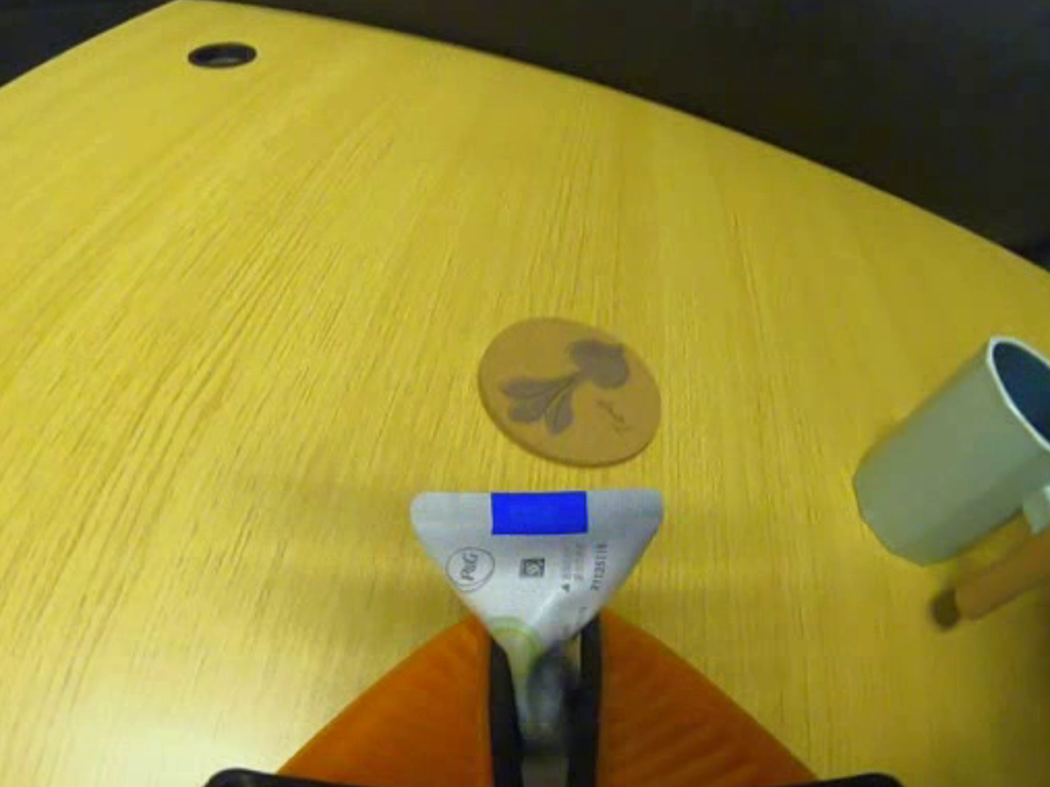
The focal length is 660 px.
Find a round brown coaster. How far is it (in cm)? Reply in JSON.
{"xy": [564, 380], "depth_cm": 26.7}
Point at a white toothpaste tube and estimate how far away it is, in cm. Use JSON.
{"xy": [535, 551], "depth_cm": 12.4}
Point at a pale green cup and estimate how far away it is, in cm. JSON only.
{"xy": [986, 448], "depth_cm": 21.1}
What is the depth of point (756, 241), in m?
0.410
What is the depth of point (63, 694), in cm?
12.4
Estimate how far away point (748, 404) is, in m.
0.296
